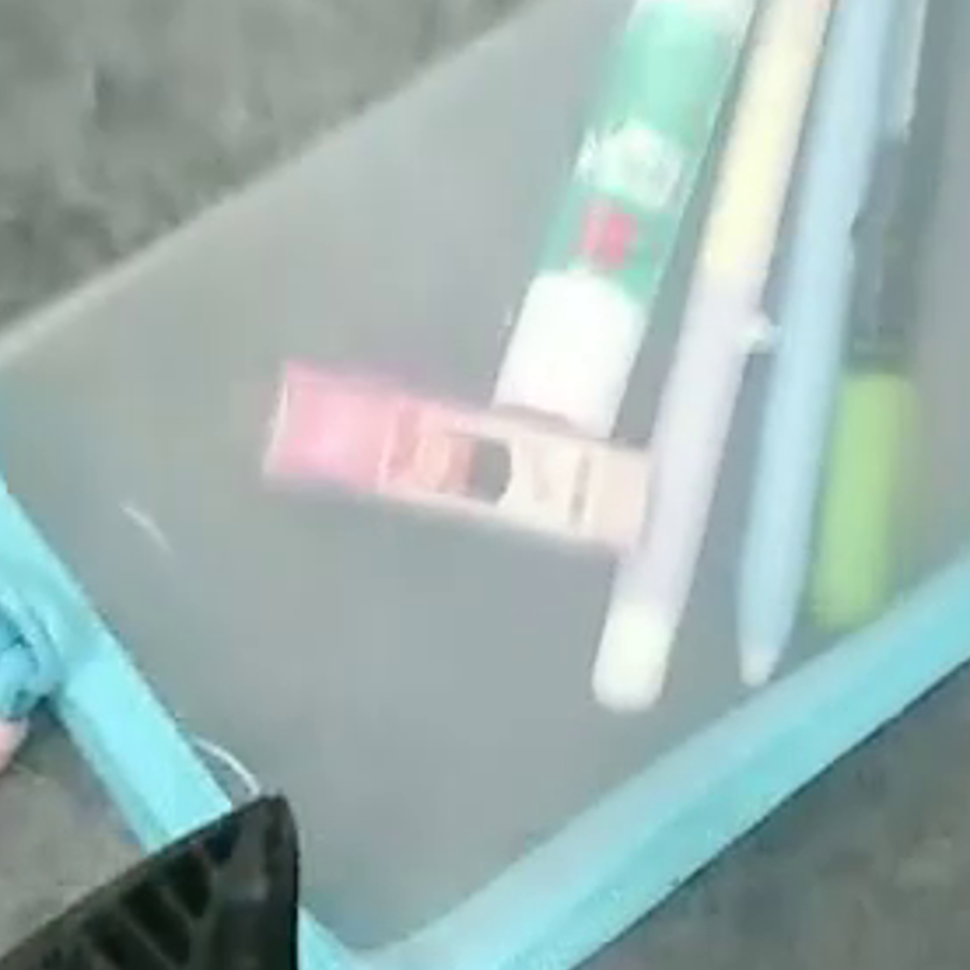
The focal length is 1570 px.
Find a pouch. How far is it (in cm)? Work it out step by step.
Position in the image: (334, 716)
Edges: (418, 79), (831, 766)
Apparent span = sqrt((831 - 418)^2 + (766 - 79)^2) = 802 px
Physical span ≈ 13.1 cm
Depth = focal length * physical span / apparent span = 1570 * 13.1 / 802 = 25.6 cm
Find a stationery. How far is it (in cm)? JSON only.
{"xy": [628, 187], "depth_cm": 26.5}
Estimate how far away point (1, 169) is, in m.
0.249
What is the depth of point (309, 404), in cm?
25.3
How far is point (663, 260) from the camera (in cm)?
26.5
